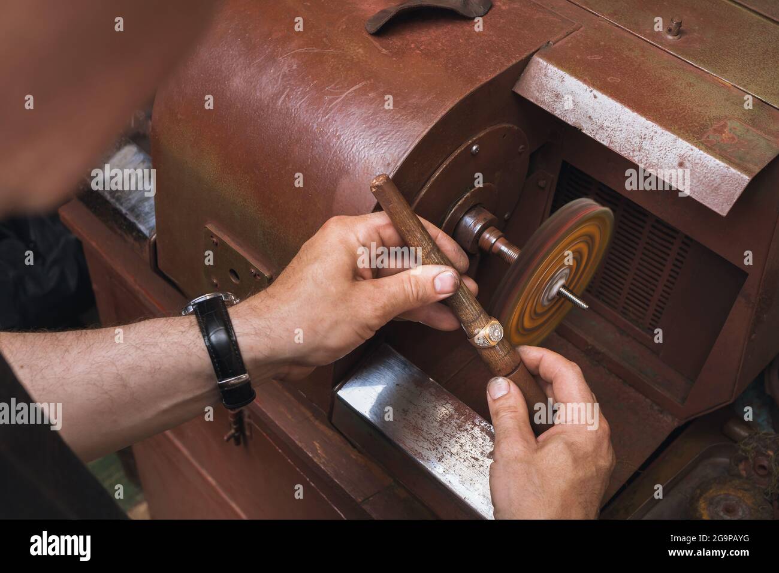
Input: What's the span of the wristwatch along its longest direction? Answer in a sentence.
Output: My estimate is 0.069 meters.
